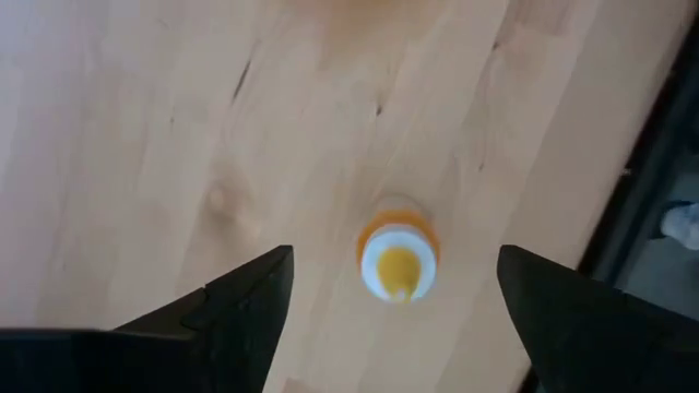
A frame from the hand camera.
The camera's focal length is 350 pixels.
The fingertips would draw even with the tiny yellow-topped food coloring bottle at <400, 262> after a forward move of 0.020 meters.
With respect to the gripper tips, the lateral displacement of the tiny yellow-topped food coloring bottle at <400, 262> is 0.008 meters right.
